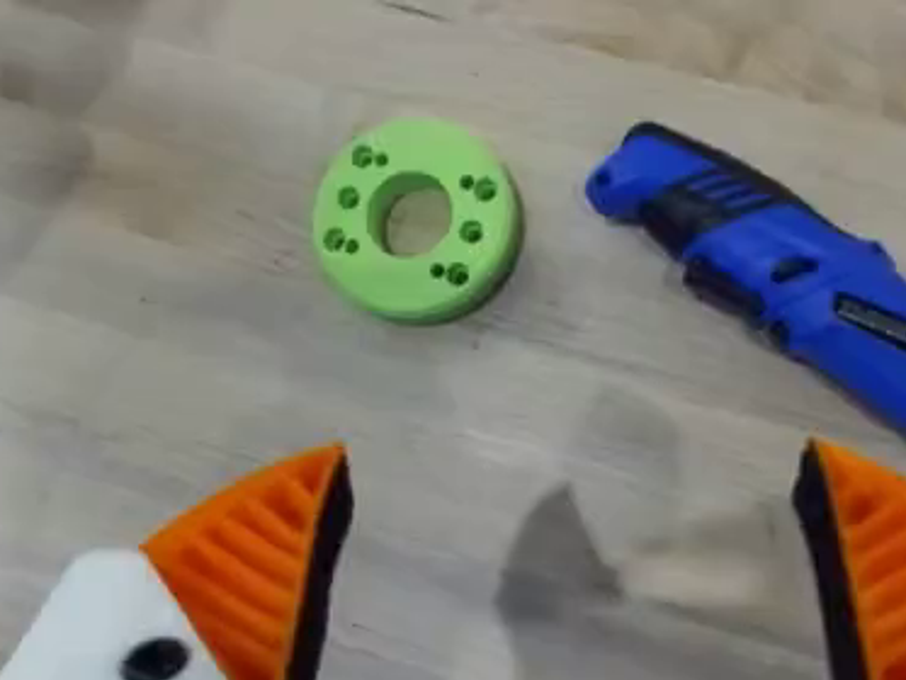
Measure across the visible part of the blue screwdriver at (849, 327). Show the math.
Actual size ~ 4.7 cm
Edge pixels: (822, 369), (892, 264)
Size in pixels = sqrt((892 - 822)**2 + (369 - 264)**2) = 126 px
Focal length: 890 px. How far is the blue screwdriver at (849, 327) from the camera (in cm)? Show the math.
Distance from the camera = focal length * actual size / size in pixels = 890 * 4.7 / 126 = 33.2 cm
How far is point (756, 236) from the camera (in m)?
0.340
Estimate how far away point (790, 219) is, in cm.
34.0
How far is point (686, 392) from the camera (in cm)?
37.7
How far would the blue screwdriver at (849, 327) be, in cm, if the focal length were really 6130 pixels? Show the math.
Distance from the camera = focal length * actual size / size in pixels = 6130 * 4.7 / 126 = 228.7 cm
